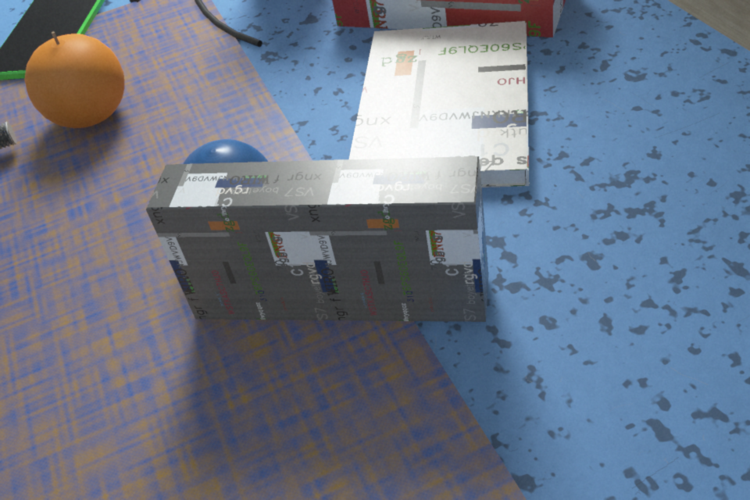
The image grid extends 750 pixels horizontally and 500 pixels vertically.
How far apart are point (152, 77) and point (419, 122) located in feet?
0.861

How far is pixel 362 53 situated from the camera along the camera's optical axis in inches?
29.33

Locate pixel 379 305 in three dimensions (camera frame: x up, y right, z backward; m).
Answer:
(-0.033, 0.003, -0.522)

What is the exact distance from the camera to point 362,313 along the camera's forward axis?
0.530 metres

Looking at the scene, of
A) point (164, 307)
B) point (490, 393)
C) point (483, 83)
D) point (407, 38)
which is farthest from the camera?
point (407, 38)

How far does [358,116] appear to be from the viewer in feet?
2.158

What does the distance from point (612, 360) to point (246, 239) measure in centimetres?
21.6

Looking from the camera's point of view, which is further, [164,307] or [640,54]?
[640,54]

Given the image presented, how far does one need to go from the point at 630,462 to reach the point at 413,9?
0.441 metres

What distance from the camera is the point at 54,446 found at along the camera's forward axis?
50.4 cm

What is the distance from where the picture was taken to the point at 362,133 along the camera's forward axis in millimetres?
642

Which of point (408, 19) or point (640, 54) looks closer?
point (640, 54)

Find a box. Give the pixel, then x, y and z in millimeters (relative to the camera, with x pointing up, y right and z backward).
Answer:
(326, 238), at (6, -27, -486)

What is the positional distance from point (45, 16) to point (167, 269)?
0.399 meters

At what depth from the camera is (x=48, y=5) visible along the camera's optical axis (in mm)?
868

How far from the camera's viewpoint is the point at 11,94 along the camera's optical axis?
77.8cm

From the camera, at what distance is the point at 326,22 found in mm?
789

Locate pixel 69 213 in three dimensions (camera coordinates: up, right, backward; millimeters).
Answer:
(27, -225, -649)
